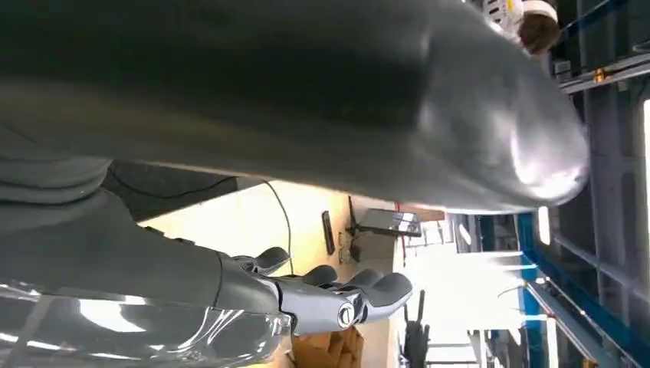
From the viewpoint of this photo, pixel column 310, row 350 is 0.85 metres away.
